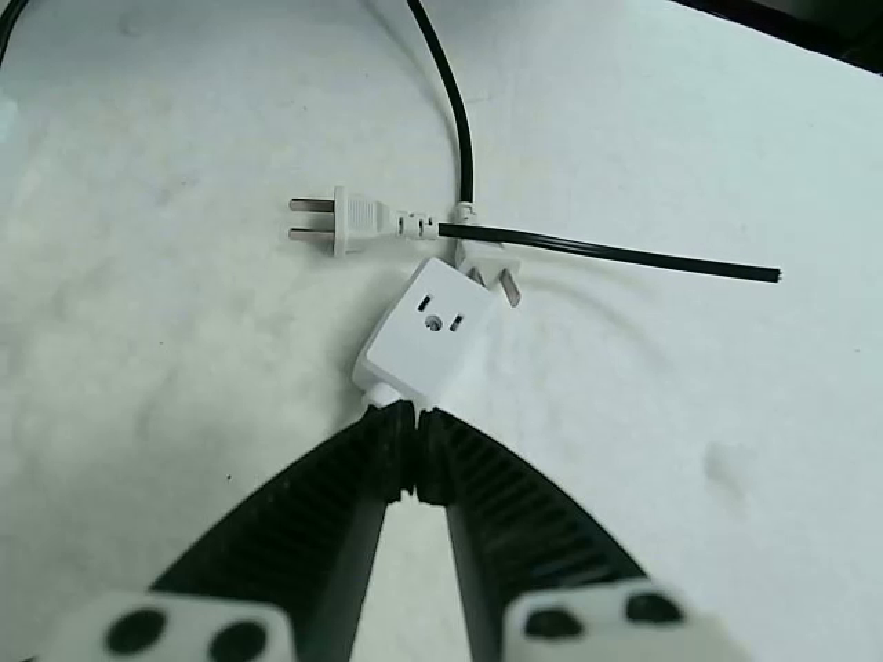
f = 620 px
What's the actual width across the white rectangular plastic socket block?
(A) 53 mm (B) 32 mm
B

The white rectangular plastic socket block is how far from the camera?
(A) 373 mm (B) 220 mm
B

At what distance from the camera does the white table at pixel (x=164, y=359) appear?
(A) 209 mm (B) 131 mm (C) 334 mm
A

